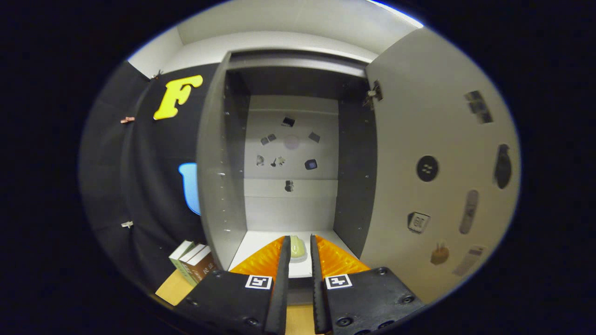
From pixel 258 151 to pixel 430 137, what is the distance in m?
0.507

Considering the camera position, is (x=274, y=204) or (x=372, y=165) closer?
(x=372, y=165)

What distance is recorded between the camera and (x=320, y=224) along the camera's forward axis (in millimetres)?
576

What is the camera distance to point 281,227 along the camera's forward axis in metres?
0.557

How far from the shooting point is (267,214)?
54.5cm

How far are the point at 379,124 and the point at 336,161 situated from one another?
10.76 inches

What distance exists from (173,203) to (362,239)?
34.06 inches

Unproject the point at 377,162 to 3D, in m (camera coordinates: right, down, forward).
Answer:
(0.175, -0.029, 0.325)

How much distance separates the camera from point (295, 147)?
0.540m

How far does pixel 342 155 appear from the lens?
51.7 centimetres

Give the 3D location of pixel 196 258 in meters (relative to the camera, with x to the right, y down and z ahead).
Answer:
(-0.343, 0.318, 0.327)

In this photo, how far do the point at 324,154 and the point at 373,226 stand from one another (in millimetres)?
339

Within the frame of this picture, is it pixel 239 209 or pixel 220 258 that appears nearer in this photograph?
pixel 220 258

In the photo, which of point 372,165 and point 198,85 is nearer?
point 372,165

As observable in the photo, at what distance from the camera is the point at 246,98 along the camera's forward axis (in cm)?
45.5

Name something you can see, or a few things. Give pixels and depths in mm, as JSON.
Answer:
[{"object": "white floor", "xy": [259, 244], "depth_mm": 447}, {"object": "grey cabinet", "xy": [219, 186], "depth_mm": 324}, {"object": "pale back wall", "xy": [290, 204], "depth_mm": 553}]

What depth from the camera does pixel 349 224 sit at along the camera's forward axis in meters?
0.449

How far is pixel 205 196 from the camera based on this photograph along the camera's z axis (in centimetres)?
25.6
